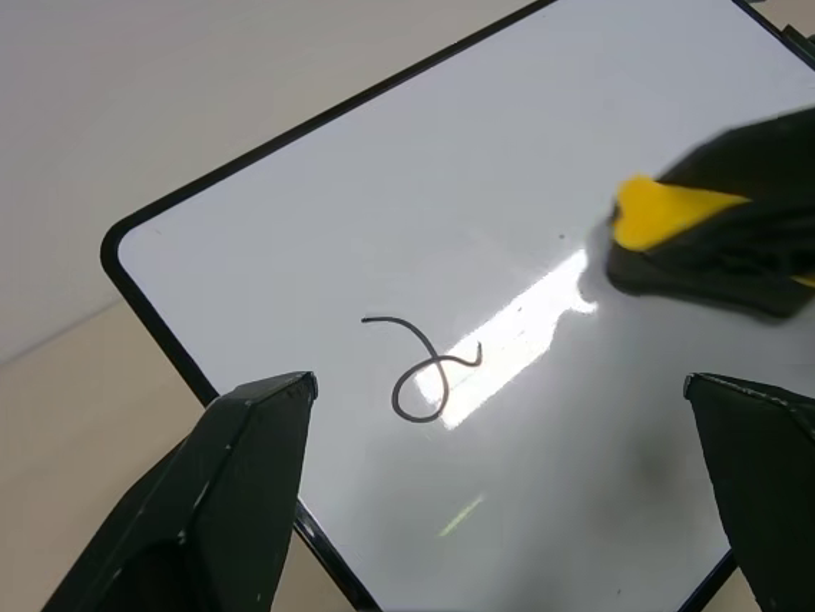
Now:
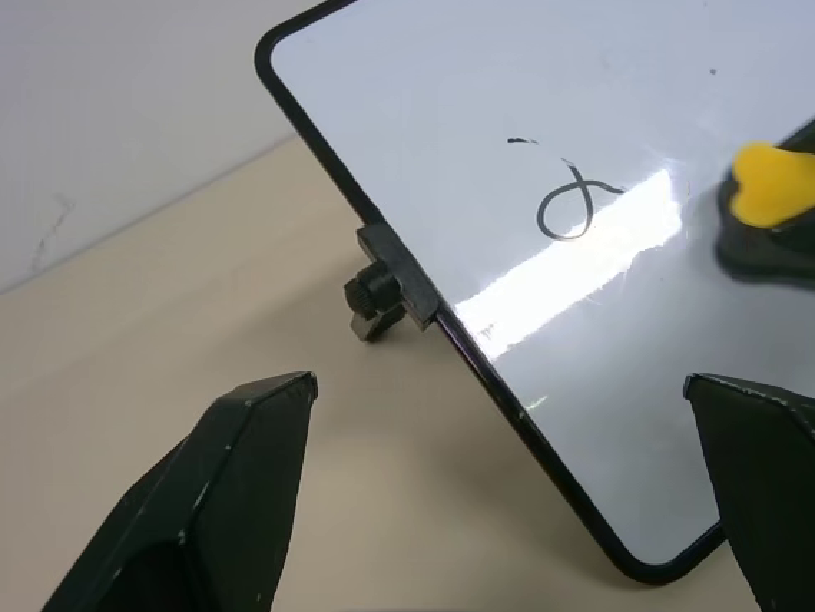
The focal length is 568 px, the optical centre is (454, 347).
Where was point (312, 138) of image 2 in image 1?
[159, 335]
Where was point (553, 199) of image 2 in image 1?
[408, 380]
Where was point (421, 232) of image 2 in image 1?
hidden
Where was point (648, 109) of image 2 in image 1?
[499, 275]
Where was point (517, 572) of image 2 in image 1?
out of view
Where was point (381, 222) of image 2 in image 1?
hidden
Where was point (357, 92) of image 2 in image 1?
[205, 284]
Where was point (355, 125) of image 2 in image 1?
[204, 319]
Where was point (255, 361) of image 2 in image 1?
hidden
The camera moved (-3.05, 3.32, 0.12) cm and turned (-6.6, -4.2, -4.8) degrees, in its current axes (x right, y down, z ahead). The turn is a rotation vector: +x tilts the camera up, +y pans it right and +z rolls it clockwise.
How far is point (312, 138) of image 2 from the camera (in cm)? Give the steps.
Same point in image 1: (159, 335)
Lens distortion: small
With the camera's turn undone = (159, 335) rotated by (6.6, 4.2, 4.8) degrees = (212, 248)
Parallax in y = 248 - 138 = 110 px
Pixels from centre = 248 - 347 = -99 px
Depth = (focal length × move down - pixels from centre × move ahead) / parallax = (568 × 3.32 - (-99) × 0.12) / 110 = (1885.76 - (-11.88)) / 110 = 1897.64 / 110 = 17.3 cm
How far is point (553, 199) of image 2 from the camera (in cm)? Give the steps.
Same point in image 1: (408, 380)
Lens distortion: small
With the camera's turn undone = (408, 380) rotated by (6.6, 4.2, 4.8) degrees = (450, 312)
Parallax in y = 312 - 199 = 113 px
Pixels from centre = 312 - 347 = -35 px
Depth = (focal length × move down - pixels from centre × move ahead) / parallax = (568 × 3.32 - (-35) × 0.12) / 113 = (1885.76 - (-4.2)) / 113 = 1889.96 / 113 = 16.7 cm
